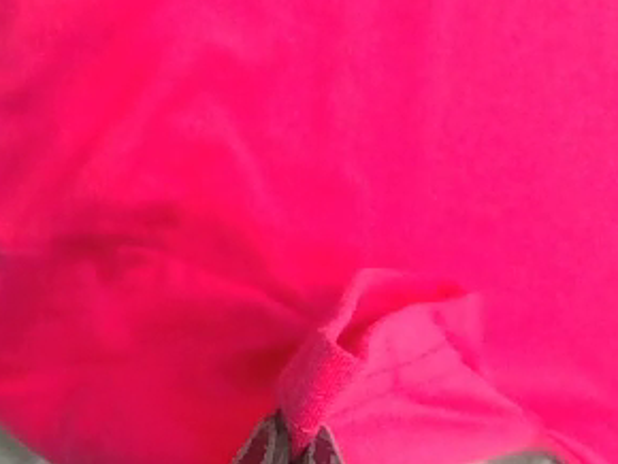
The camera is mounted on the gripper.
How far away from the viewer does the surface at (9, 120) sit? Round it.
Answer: 23 cm, roughly.
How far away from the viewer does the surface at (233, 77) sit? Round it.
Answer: 27 cm, roughly.
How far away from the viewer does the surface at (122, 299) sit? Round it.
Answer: 24 cm, roughly.
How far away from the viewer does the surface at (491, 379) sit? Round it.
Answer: 34 cm, roughly.
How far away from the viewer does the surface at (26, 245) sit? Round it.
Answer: 23 cm, roughly.
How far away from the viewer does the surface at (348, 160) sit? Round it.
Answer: 30 cm, roughly.
